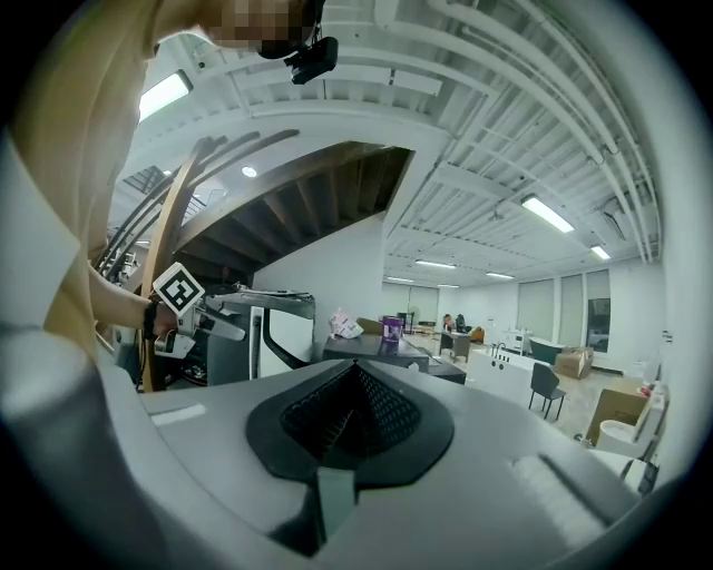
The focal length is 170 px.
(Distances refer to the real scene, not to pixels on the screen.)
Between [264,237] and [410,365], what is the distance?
171.1 cm

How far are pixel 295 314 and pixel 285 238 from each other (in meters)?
1.349

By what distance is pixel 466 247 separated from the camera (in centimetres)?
326.9

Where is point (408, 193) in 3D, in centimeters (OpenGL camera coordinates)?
(57.7, 94.9, -173.4)

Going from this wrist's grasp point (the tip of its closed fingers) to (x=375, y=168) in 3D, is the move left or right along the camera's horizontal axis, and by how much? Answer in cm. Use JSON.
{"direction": "right", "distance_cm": 19.1}

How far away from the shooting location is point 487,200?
5.953 ft

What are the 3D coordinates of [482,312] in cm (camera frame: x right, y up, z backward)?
(466.3, -129.0, -531.9)

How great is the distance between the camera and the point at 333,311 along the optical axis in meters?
2.208

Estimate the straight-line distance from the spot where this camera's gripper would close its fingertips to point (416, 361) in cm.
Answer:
89.1

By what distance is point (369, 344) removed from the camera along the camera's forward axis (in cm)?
103.7

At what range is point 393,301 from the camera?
5.976 meters

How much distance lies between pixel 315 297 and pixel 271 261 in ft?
2.612

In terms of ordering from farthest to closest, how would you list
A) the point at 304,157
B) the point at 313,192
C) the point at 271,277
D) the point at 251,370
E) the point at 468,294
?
the point at 468,294, the point at 271,277, the point at 313,192, the point at 304,157, the point at 251,370

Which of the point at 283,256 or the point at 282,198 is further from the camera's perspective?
the point at 283,256

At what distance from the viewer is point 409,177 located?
1.480 meters

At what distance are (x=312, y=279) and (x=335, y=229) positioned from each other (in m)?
0.762

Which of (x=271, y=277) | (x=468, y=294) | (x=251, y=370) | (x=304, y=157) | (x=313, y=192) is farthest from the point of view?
(x=468, y=294)

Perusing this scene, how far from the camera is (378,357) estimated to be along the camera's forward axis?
2.666 feet

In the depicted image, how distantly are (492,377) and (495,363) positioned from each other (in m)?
0.266

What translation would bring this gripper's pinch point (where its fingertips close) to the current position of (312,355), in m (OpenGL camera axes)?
(-0.305, -0.497, -0.993)

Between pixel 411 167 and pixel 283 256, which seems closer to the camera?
pixel 411 167

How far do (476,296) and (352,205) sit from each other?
20.170ft

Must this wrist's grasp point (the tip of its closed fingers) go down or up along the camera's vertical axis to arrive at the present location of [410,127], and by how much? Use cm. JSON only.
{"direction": "up", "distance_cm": 112.9}

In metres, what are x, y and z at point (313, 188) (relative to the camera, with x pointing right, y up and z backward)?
(-0.398, 0.819, -1.421)

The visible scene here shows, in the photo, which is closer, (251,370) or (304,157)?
(251,370)

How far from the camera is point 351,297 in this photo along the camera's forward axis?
2.256m

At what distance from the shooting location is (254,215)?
1319mm
